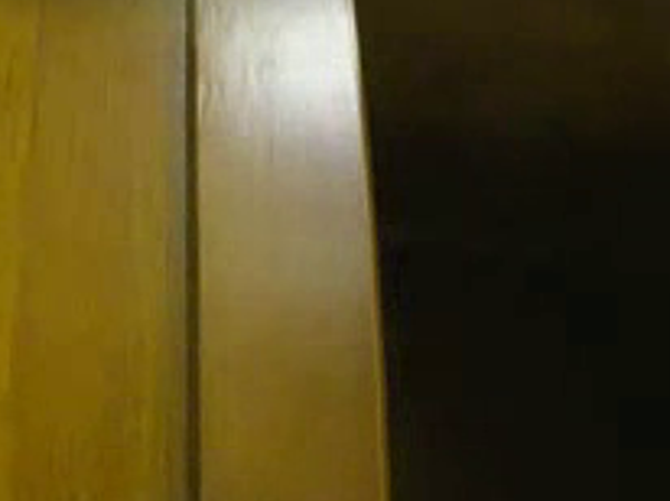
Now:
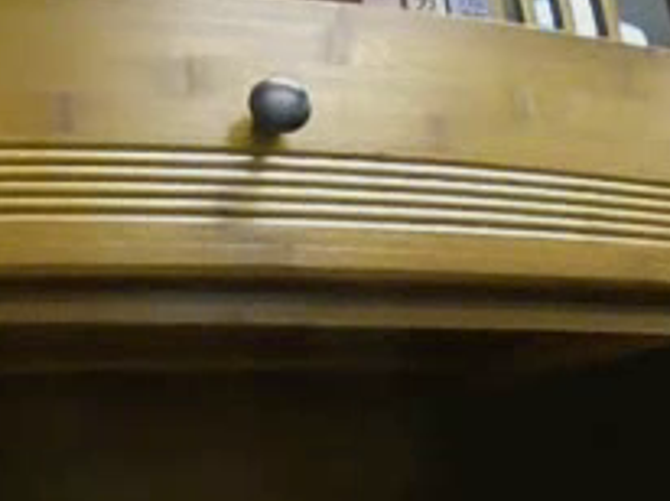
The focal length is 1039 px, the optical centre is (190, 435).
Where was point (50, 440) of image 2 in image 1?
hidden
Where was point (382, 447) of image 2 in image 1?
[521, 370]
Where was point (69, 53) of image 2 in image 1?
out of view
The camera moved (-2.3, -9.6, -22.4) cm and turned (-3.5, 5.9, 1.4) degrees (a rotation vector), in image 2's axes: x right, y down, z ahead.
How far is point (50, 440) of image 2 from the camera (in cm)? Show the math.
In image 1: hidden, so can't triangulate
Depth ≈ 79.8 cm
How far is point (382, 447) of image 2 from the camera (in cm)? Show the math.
In image 1: (521, 370)
Lens distortion: too large to triangulate
Depth ≈ 84.0 cm
